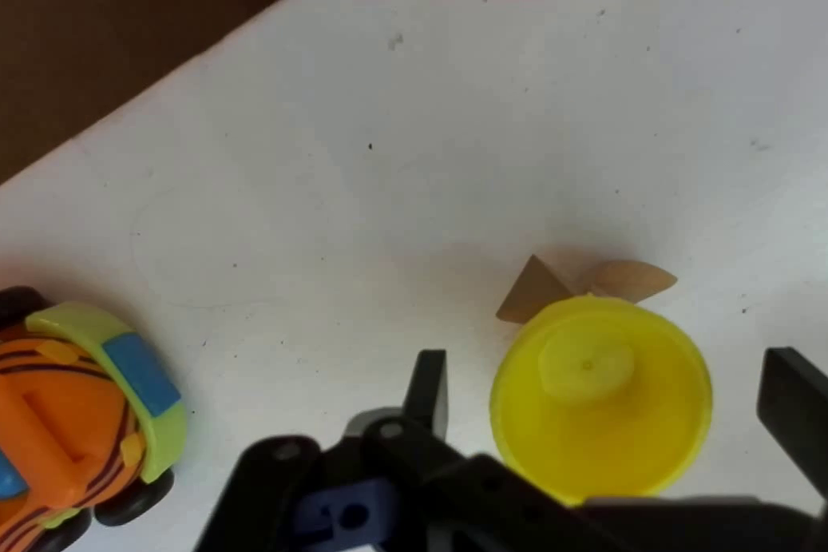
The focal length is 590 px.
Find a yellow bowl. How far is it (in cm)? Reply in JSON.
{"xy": [601, 382], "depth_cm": 18.5}
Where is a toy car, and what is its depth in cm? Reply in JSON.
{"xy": [83, 410], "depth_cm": 19.3}
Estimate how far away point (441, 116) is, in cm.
20.8
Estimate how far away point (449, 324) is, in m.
0.229
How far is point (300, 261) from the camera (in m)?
0.224
